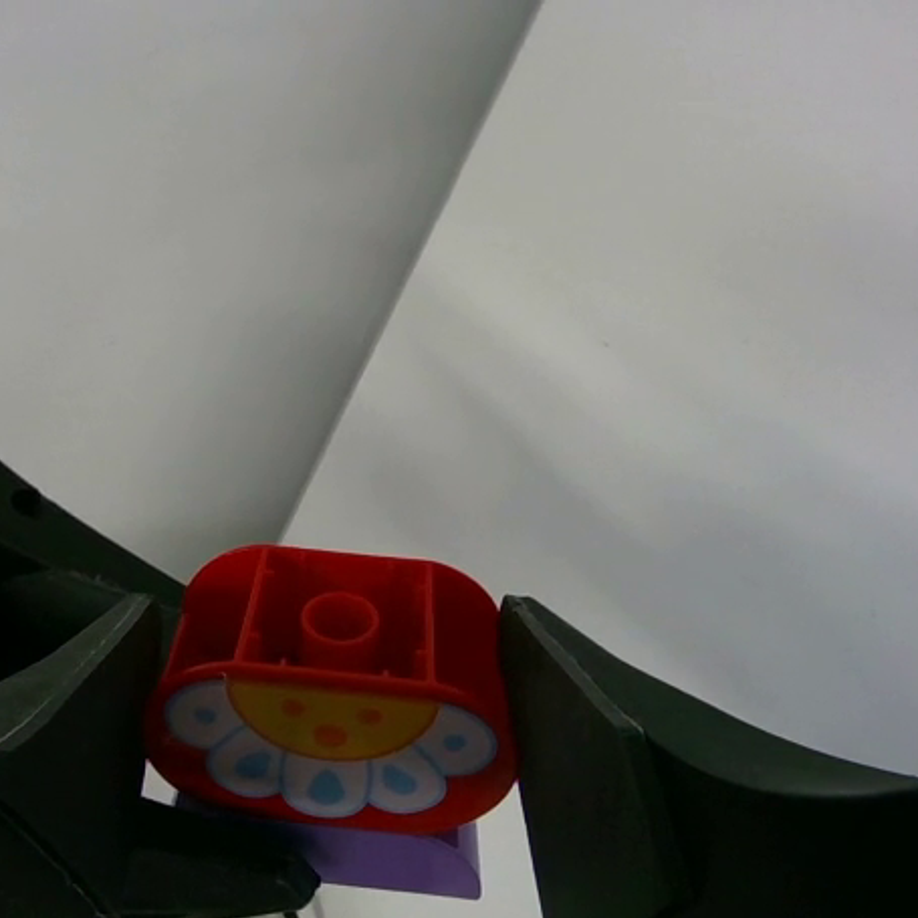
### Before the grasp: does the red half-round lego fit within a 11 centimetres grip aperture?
Yes.

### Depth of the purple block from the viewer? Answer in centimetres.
14.3

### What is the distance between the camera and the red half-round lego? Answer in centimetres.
12.3

